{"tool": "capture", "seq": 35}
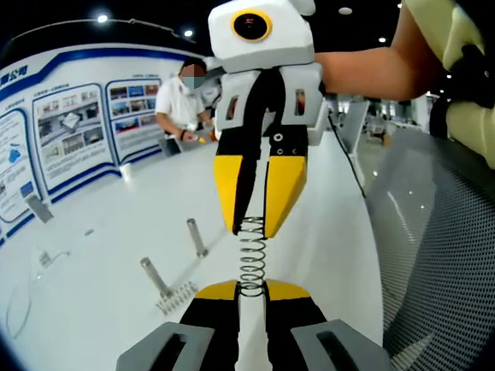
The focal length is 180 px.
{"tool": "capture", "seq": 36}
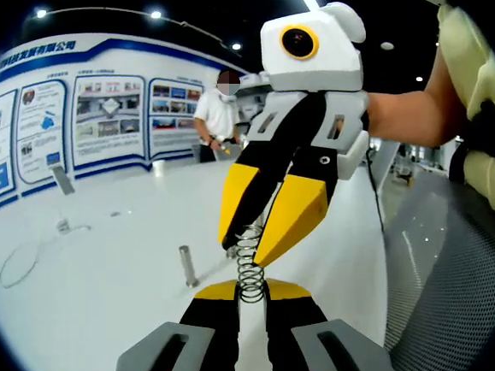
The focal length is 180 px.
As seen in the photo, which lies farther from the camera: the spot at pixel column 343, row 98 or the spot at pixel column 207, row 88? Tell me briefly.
the spot at pixel column 207, row 88
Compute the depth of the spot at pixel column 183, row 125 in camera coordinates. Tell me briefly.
Close to 245.4 cm.
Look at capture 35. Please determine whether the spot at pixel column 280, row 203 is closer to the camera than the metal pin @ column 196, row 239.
Yes.
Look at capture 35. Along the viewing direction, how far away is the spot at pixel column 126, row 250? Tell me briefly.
25.9 cm, roughly.
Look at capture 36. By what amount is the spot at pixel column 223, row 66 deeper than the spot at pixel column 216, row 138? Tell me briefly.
I'd say 124.1 cm.
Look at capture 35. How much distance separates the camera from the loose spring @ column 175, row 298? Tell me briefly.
Maybe 16.4 cm.
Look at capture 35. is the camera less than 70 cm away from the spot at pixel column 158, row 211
Yes.
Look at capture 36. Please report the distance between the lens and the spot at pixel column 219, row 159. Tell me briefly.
Maybe 155.9 cm.
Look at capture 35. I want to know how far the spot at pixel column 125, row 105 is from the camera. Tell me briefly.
Estimated at 181.6 cm.
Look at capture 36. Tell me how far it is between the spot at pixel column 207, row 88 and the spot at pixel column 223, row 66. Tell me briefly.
It comes to 65.5 cm.
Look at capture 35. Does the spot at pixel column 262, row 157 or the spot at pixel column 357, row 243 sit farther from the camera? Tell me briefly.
The spot at pixel column 262, row 157 is further away.
